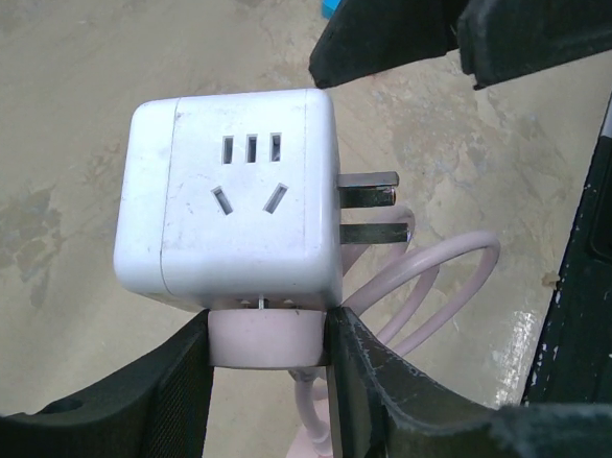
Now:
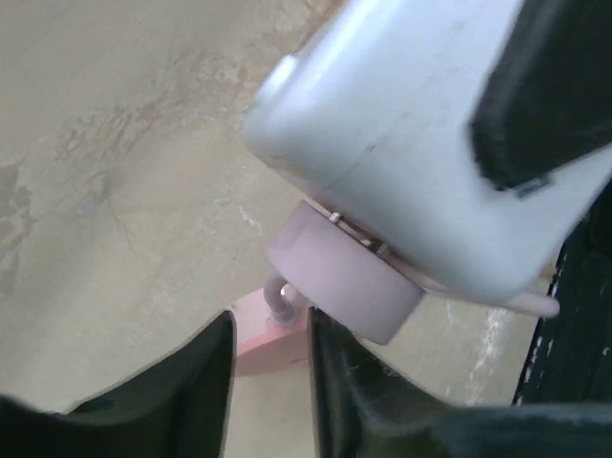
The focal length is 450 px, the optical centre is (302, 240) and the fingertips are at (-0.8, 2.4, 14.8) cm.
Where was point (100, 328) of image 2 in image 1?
[123, 337]
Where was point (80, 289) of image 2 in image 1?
[105, 302]
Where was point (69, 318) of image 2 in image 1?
[94, 329]
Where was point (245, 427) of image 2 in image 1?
[255, 428]
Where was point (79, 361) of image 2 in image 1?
[103, 368]
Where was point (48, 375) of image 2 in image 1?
[74, 382]
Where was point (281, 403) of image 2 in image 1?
[290, 405]
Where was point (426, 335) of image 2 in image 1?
[433, 343]
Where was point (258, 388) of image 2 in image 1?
[267, 391]
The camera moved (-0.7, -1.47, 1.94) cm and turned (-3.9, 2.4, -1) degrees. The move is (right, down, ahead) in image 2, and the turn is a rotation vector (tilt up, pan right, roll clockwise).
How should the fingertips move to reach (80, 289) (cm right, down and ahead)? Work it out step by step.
Same point in image 1: (105, 302)
Lens distortion: small
Corrected for the turn = (105, 302) rotated by (3.9, -2.4, 1) degrees = (83, 268)
Parallax in y = 268 − 289 = -21 px
Pixels from centre = 268 − 240 = 28 px
Depth = (focal length × move down − pixels from centre × move ahead) ÷ parallax = (450 × (-1.47) − 28 × 1.94) ÷ (-21) = (-661.5 − 54.32) ÷ (-21) = -715.82 ÷ (-21) = 34.1 cm
Right of the camera = (x − centre x) × depth ÷ focal length = (80 − 302) × 34.1 ÷ 450 = -16.8 cm
Down from the camera = (y − centre y) × depth ÷ focal length = (289 − 240) × 34.1 ÷ 450 = 3.7 cm
From the fingertips = (right, down, depth) − fingertips = (-16.8, 3.7, 34.1) − (-0.8, 2.4, 14.8) = (-16.0, 1.3, 19.3) cm
Would closing now pinch that exact spot? no
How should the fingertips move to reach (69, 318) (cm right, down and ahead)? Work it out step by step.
Same point in image 1: (94, 329)
Lens distortion: small
Corrected for the turn = (94, 329) rotated by (3.9, -2.4, 1) degrees = (72, 295)
Parallax in y = 295 − 318 = -23 px
Pixels from centre = 295 − 240 = 55 px
Depth = (focal length × move down − pixels from centre × move ahead) ÷ parallax = (450 × (-1.47) − 55 × 1.94) ÷ (-23) = (-661.5 − 106.7) ÷ (-23) = -768.2 ÷ (-23) = 33.4 cm
Right of the camera ≈ -17.5 cm
Down from the camera ≈ 5.8 cm
From the fingertips = (right, down, depth) − fingertips = (-17.5, 5.8, 33.4) − (-0.8, 2.4, 14.8) = (-16.7, 3.4, 18.6) cm
Would closing now pinch that exact spot? no
